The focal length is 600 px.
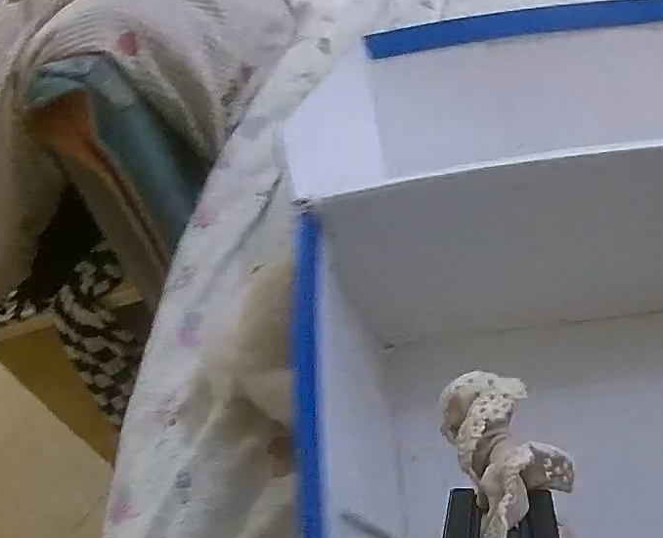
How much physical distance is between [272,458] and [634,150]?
0.26m

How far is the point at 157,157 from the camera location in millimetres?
536

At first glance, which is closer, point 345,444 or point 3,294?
point 345,444

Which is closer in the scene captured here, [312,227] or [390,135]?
[312,227]

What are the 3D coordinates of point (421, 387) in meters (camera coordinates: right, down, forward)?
(0.046, 0.061, 0.307)

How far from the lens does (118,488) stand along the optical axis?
1.174ft

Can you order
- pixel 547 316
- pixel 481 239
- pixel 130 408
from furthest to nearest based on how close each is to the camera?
pixel 130 408 → pixel 547 316 → pixel 481 239

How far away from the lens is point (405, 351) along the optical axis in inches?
12.57

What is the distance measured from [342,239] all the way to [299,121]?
0.06 m

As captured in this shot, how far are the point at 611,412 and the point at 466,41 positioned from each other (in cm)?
28.5

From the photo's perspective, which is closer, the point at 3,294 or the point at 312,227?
the point at 312,227

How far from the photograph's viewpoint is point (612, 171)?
0.672 ft

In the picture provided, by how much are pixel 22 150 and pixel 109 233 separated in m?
0.12

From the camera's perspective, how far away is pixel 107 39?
0.47 m

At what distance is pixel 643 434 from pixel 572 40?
288 mm

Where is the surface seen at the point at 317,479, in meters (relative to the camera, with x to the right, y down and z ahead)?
(-0.006, 0.064, 0.179)

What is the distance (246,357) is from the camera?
338 mm

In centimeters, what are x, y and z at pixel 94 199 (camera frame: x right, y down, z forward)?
(-22.4, -6.8, 53.2)

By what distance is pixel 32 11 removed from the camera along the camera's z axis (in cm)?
66.5

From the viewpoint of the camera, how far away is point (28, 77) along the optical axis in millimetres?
446

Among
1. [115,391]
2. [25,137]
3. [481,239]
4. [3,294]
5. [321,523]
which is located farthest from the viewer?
[115,391]

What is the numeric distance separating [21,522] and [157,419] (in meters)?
0.97

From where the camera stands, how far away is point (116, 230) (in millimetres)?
555
